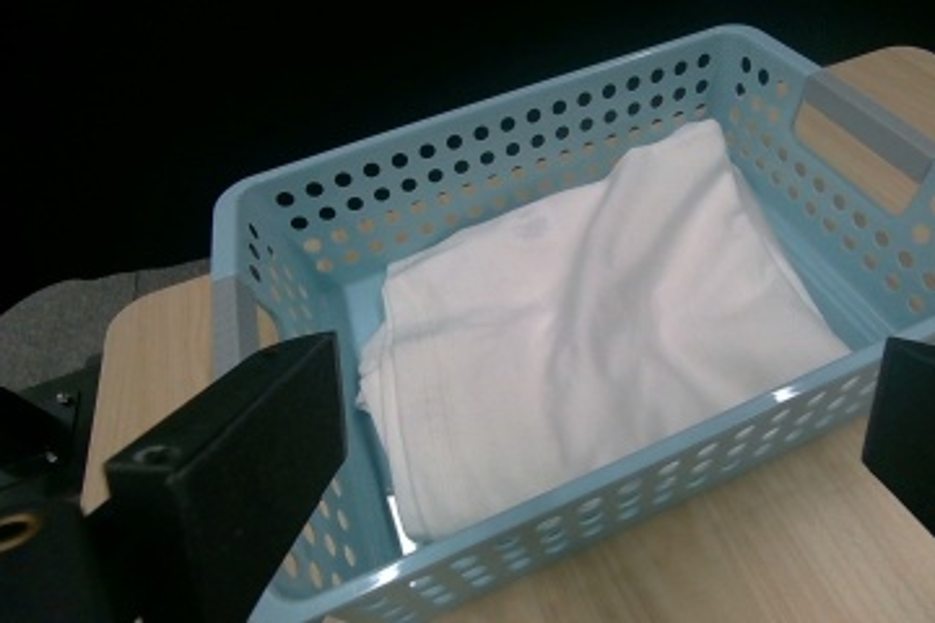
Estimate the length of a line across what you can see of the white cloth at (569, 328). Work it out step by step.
Actual size ≈ 22.3 cm
Endpoints: (376, 417), (773, 236)
Size in the image = √((773 - 376)² + (417 - 236)²) = 436 px
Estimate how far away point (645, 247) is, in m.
0.29
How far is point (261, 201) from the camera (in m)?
0.28
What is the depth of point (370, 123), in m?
0.88
